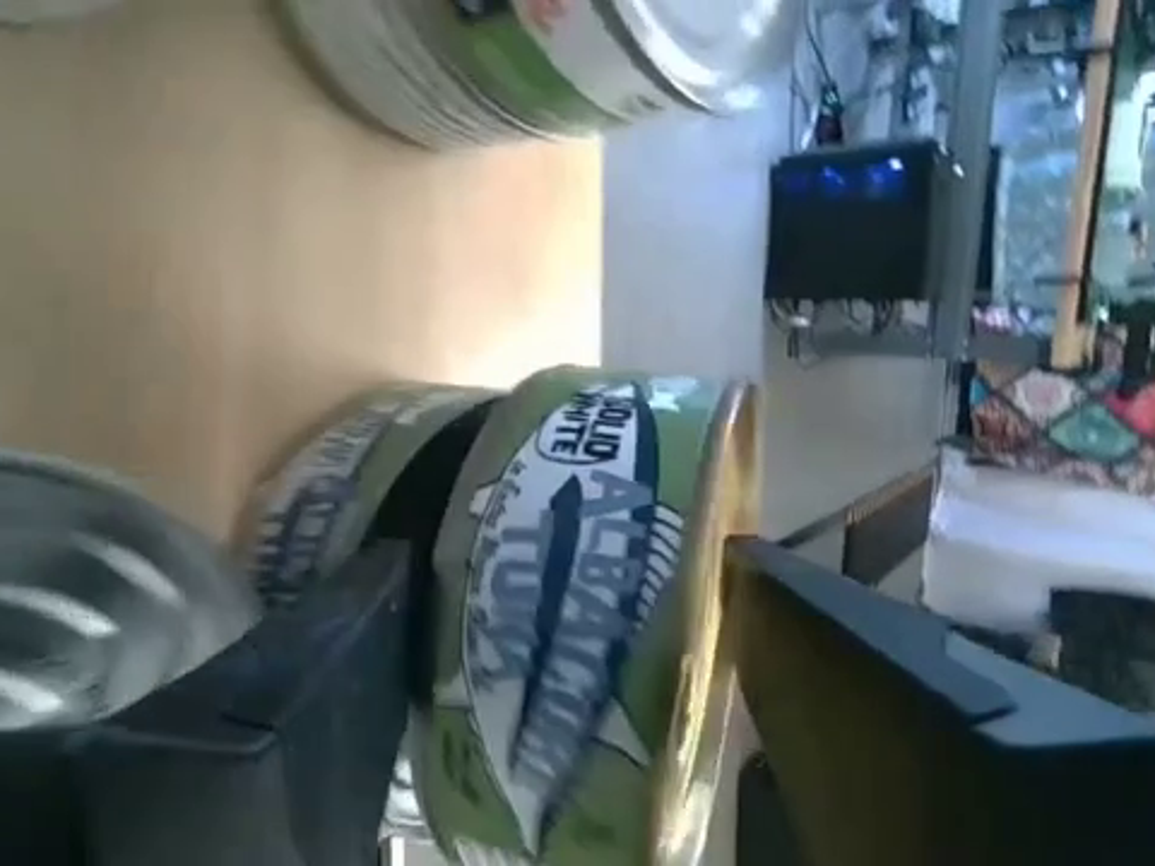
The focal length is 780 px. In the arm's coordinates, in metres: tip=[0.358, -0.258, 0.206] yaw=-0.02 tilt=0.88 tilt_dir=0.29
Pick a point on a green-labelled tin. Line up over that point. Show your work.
Green-labelled tin: pixel (566, 629)
Where the gripper would land: (308, 500)
Error right in the picture ≈ -0.018 m (measured parallel to the ground, though from here the point appears right of the landing spot)
Error up in the picture ≈ -0.001 m
Picture right, in the arm's axes = (cos(yaw), sin(yaw)) = (cos(-0.02), sin(-0.02)) = (1.000, -0.020)
Picture up, in the arm's axes = (-sin(yaw), cos(yaw)) = (0.020, 1.000)
Move = error right · picture right + error up · picture up = -0.018 · (1.000, -0.020) + (-0.001) · (0.020, 1.000) = (-0.018, -0.001) m
New position = tip + move = (0.358, -0.258) + (-0.018, -0.001) = (0.340, -0.259) m
Distance to move = √((-0.018)² + (-0.001)²) = 0.018 m
Lined up to begin with (within 0.02 m)? 0.018 < 0.02, so yes
